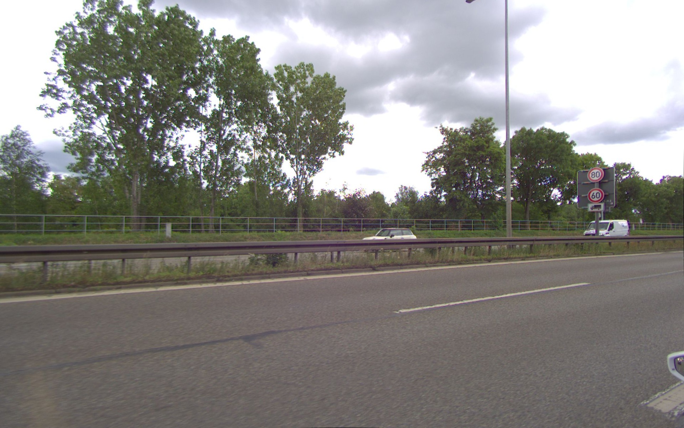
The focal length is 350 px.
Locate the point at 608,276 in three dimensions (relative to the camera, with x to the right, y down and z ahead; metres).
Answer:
(6.82, 1.50, 9.06)

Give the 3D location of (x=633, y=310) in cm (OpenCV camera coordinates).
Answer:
(477, 149, 579)

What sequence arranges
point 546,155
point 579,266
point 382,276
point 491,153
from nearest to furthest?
point 382,276 < point 579,266 < point 491,153 < point 546,155

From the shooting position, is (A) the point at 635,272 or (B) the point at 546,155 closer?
(A) the point at 635,272

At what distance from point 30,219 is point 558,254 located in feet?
114

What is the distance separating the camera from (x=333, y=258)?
10631mm

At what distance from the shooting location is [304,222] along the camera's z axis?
116 ft

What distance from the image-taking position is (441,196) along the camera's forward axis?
44.5 m

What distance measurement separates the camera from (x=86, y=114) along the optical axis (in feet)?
89.8

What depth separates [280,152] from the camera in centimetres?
3877

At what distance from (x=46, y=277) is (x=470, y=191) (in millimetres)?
41777

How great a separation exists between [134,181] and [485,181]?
128 ft

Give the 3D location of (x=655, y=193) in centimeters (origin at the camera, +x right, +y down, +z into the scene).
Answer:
(6010, -426, 6784)

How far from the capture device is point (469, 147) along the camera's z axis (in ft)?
134

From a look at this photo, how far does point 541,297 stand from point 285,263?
5.93 meters

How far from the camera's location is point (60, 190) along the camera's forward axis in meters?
30.6

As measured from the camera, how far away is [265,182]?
3693 cm

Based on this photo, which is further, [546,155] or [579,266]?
[546,155]

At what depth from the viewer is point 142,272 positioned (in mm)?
7598

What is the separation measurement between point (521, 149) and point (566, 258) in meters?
38.4

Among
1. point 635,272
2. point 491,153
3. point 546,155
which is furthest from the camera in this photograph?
point 546,155

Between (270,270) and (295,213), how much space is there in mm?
26700
